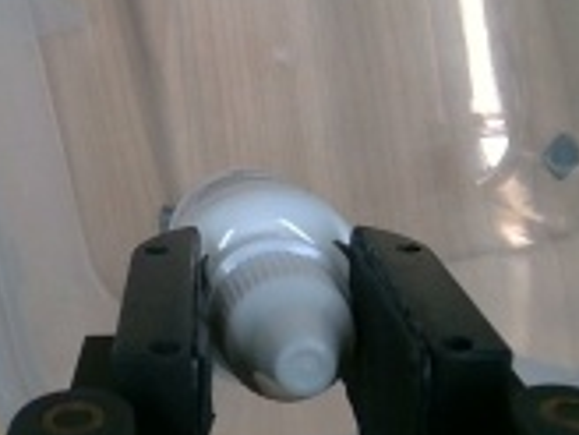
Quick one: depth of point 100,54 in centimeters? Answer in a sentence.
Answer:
The distance from the camera to point 100,54 is 21.6 cm.
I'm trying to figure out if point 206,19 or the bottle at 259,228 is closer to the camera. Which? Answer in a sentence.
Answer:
In the comparison between point 206,19 and the bottle at 259,228, the closer to the camera is the bottle at 259,228.
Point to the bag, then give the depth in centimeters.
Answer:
This photo doesn't show any bag.
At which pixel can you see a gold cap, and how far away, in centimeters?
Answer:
I can't tell, because I don't see any gold cap.
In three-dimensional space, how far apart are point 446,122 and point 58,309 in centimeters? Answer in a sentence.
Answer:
The distance from point 446,122 to point 58,309 is 13.0 cm.
